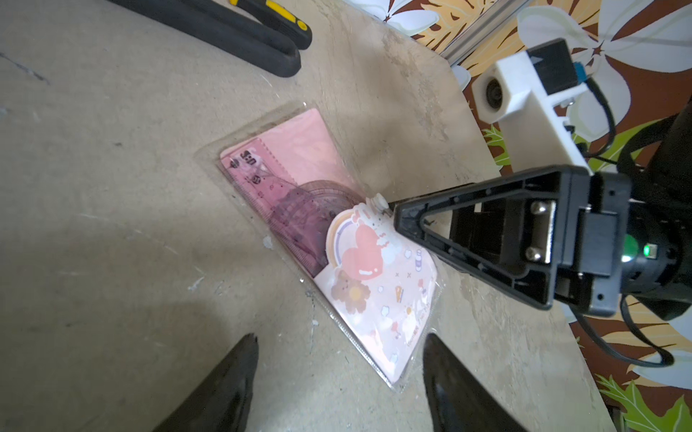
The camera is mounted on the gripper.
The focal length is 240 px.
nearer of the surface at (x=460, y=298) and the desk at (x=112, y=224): The desk at (x=112, y=224)
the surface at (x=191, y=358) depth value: 0.095 m
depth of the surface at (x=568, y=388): 0.332 m
